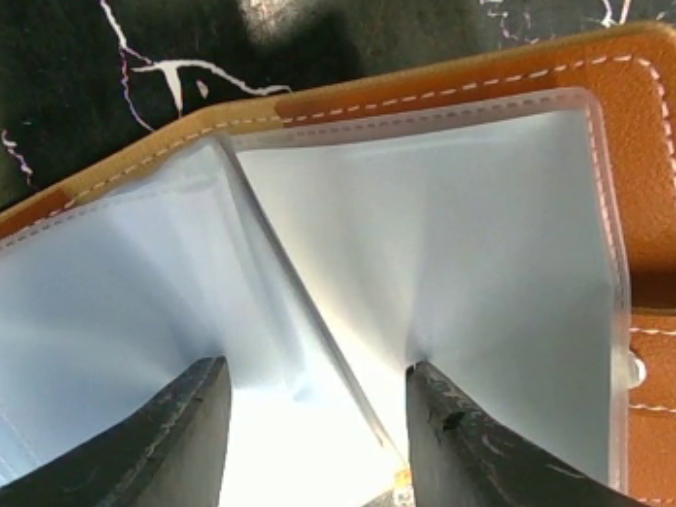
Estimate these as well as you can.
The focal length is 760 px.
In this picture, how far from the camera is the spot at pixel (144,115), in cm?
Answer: 13
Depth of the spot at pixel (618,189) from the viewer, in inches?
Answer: 4
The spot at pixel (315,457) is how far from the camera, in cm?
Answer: 16
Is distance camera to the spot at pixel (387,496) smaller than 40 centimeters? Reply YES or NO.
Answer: YES
